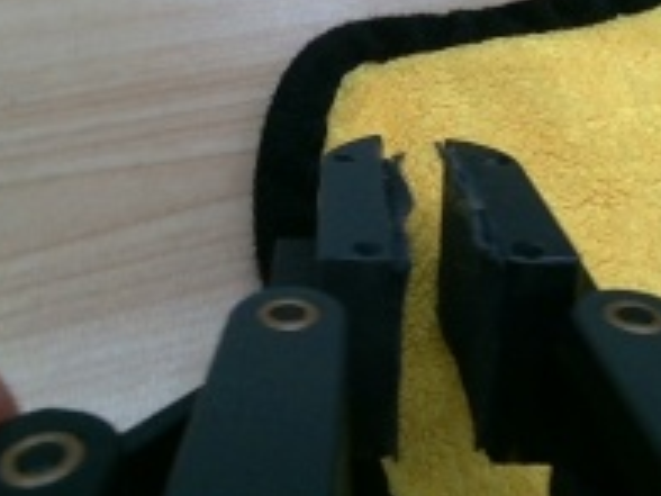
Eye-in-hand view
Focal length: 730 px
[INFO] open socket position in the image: Not in the image
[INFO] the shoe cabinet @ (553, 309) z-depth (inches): Can't see any shoe cabinet
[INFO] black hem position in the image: (291, 106)
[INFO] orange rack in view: No
